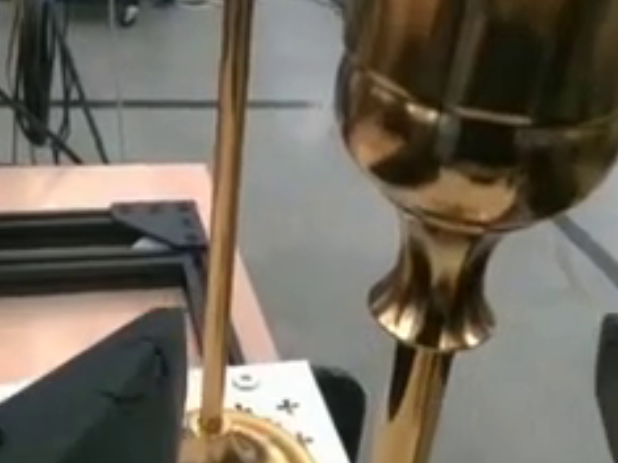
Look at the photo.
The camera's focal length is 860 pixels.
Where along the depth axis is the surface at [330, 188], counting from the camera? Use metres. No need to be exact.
2.53
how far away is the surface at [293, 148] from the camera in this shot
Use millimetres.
2728
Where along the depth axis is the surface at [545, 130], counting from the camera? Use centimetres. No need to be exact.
8
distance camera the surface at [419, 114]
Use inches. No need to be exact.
3
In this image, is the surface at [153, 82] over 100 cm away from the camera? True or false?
True
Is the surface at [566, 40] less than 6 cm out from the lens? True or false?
False
